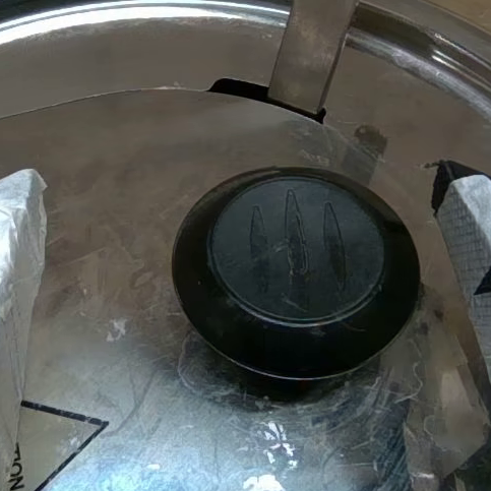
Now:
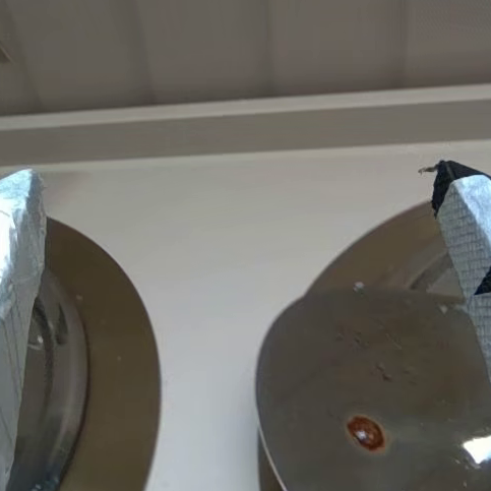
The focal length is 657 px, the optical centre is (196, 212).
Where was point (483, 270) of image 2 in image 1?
on the gripper
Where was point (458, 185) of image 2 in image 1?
on the gripper
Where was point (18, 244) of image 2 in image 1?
on the gripper
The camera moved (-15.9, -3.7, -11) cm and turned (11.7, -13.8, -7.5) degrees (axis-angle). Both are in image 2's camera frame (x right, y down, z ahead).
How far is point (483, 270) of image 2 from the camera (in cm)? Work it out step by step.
Match in image 1: it moves with the camera, so can't triangulate
Depth ≈ 10.5 cm
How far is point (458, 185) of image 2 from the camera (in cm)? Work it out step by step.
Match in image 1: it moves with the camera, so can't triangulate
Depth ≈ 11.7 cm
